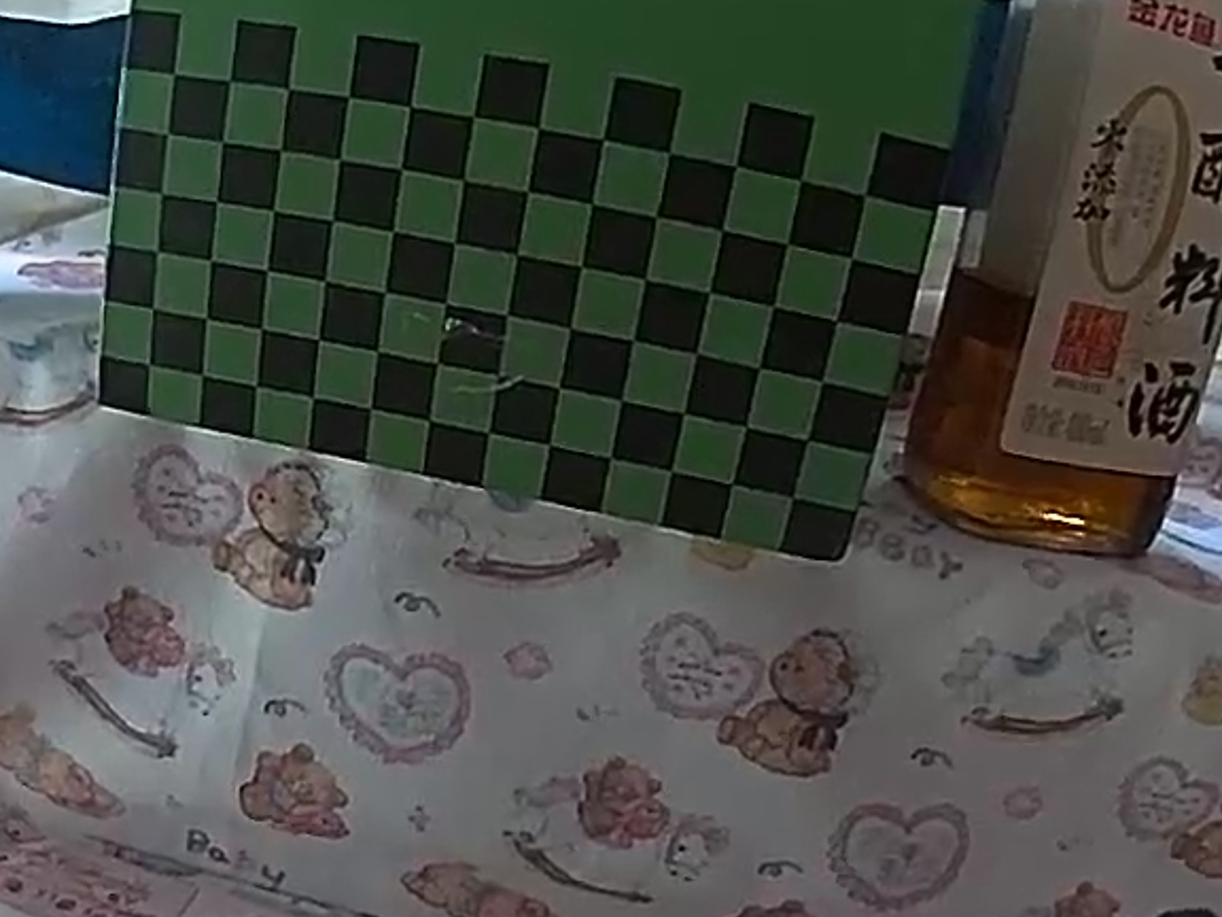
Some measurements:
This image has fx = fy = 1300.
Can you tell whether the green checkered board is broader than 0.06 m? Answer in JSON. -> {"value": true}
